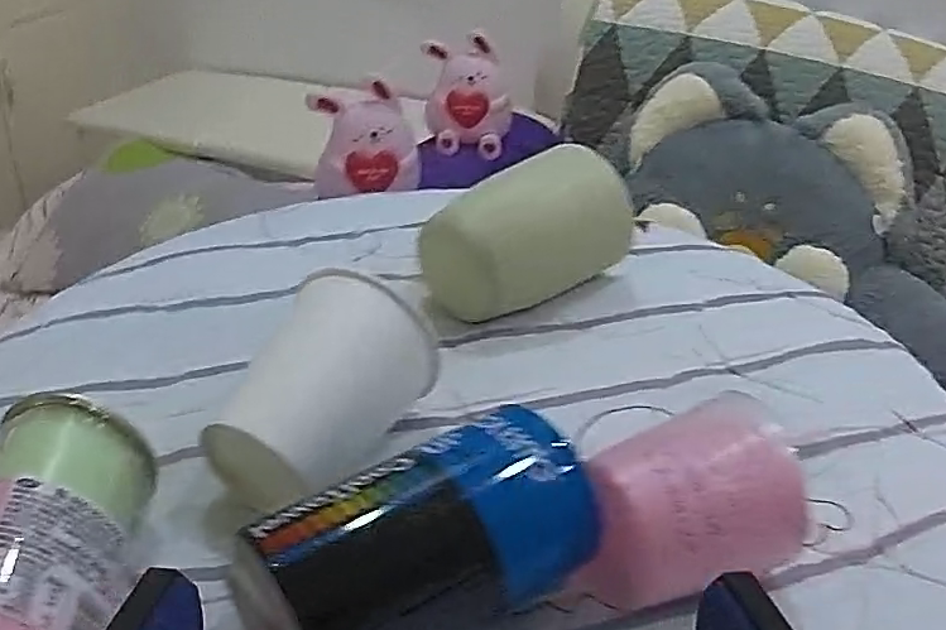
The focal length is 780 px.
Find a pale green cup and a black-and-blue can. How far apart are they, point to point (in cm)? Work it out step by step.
Pale green cup: pixel (531, 248), depth ≈ 39.2 cm
Black-and-blue can: pixel (414, 549), depth ≈ 22.1 cm
Gap across the image ≈ 12.8 cm
Depth gap = 39.2 - 22.1 = 17.1 cm
Straight-line distance = √(gap across the image² + depth gap²) = √(12.8² + 17.1²) = 21.4 cm
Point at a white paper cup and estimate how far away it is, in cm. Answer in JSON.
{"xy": [326, 381], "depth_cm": 29.0}
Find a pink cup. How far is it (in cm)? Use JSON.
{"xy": [699, 501], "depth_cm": 24.1}
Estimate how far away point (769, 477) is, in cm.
24.4
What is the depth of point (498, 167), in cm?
95.8
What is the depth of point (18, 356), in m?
0.38
